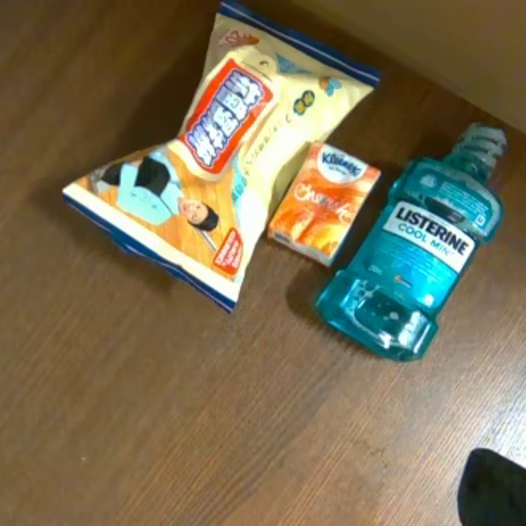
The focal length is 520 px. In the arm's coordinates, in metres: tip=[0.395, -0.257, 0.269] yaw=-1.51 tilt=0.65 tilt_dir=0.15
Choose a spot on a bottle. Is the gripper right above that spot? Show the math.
Bottle: pixel (383, 299)
Going straight down, the gripper lands at: (238, 416)
Offset right in the image ≈ 0.097 m
Offset up in the image ≈ 0.078 m
Image right, in the arm's axes = (cos(yaw), sin(yaw)) = (cos(-1.51), sin(-1.51)) = (0.061, -0.998)
Image up, in the arm's axes = (-sin(yaw), cos(yaw)) = (0.998, 0.061)
Move = offset right × image right + offset up × image up = 0.097 × (0.061, -0.998) + 0.078 × (0.998, 0.061) = (0.084, -0.092) m
New position = tip + move = (0.395, -0.257) + (0.084, -0.092) = (0.479, -0.349) m
Distance to move = √(0.084² + (-0.092)²) = 0.125 m
Lined up (within 0.02 m)? 0.125 ≥ 0.02, so no
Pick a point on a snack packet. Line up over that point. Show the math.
Snack packet: pixel (331, 188)
Going straight down, the gripper lands at: (238, 416)
Offset right in the image ≈ 0.067 m
Offset up in the image ≈ 0.158 m
Image right, in the arm's axes = (cos(yaw), sin(yaw)) = (cos(-1.51), sin(-1.51)) = (0.061, -0.998)
Image up, in the arm's axes = (-sin(yaw), cos(yaw)) = (0.998, 0.061)
Move = offset right × image right + offset up × image up = 0.067 × (0.061, -0.998) + 0.158 × (0.998, 0.061) = (0.162, -0.057) m
New position = tip + move = (0.395, -0.257) + (0.162, -0.057) = (0.557, -0.314) m
Distance to move = √(0.162² + (-0.057)²) = 0.172 m
Lined up already (within 0.02 m)? 0.172 ≥ 0.02, so no
